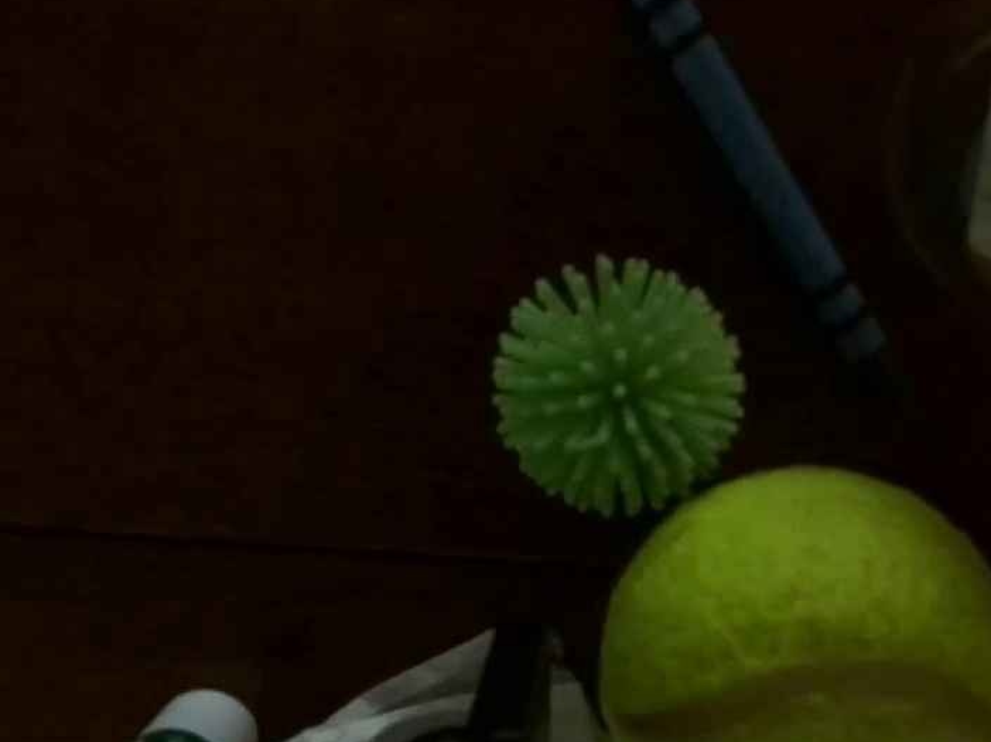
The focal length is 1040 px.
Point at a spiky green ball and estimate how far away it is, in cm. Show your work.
Pixel: (619, 387)
Edge pixels: (492, 386), (745, 386)
Span in pixels = 745 - 492 = 253 px
Real span: about 3.9 cm
Distance from the camera = focal length * real span / span in pixels = 1040 * 3.9 / 253 = 16.0 cm
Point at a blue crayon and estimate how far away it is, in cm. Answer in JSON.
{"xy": [765, 190], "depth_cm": 17.0}
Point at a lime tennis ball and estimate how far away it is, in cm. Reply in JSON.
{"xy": [817, 597], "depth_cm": 13.7}
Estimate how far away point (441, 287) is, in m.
0.177
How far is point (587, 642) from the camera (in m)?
0.194
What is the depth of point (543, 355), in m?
0.159
